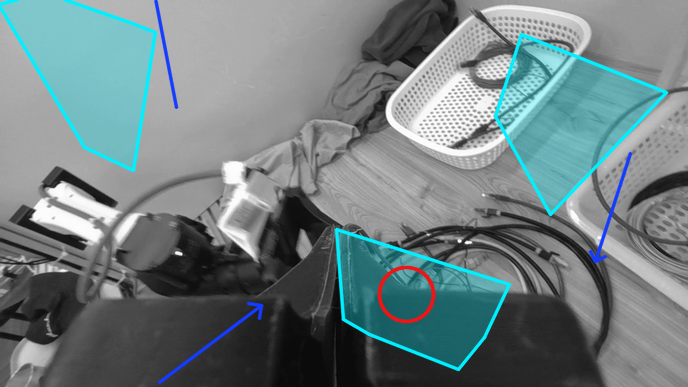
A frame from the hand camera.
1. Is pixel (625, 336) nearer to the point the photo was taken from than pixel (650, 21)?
Yes.
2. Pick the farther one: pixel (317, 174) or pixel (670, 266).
Pixel (317, 174).
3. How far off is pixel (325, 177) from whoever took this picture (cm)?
About 76.1 cm.
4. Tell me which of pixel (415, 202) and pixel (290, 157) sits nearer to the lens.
Pixel (415, 202).
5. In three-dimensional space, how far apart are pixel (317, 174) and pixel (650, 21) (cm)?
About 63.1 cm.
